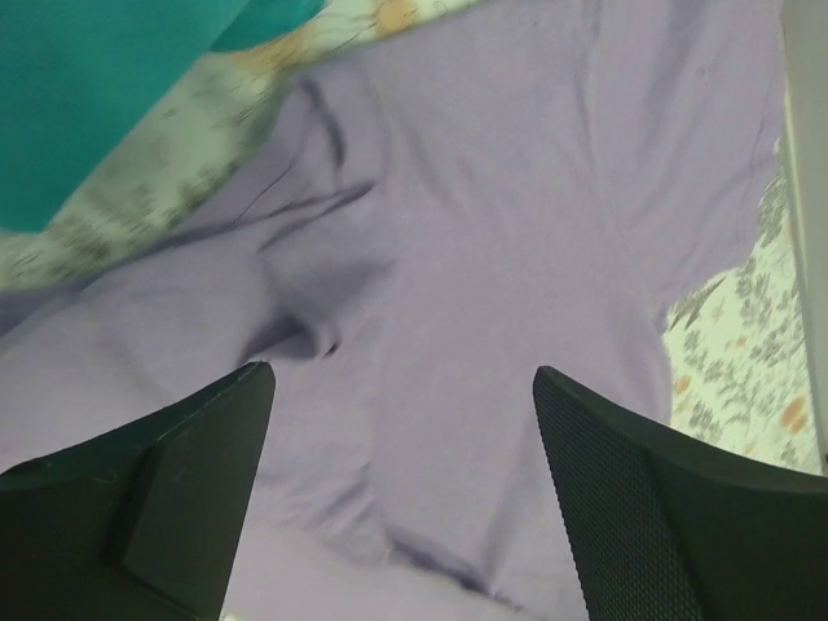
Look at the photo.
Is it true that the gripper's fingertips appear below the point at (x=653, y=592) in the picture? No.
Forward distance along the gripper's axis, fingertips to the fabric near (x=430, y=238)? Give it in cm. 11.1 cm.
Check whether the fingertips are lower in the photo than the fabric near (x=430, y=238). Yes.
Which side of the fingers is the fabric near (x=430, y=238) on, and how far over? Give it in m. Right: 0.014 m.
